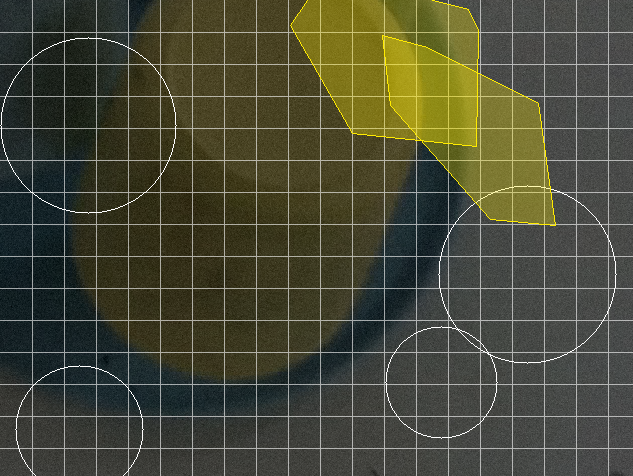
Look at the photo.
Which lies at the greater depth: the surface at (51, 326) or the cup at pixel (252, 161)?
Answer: the surface at (51, 326)
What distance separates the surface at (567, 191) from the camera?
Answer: 16.9 inches
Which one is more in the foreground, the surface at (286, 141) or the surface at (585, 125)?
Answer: the surface at (286, 141)
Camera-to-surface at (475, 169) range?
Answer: 16.7 inches
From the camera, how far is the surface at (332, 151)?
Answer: 9.7 inches
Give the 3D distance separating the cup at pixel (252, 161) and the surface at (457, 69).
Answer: 8.0 inches
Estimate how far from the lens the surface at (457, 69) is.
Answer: 17.0 inches
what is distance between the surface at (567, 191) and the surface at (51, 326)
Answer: 7.2 inches
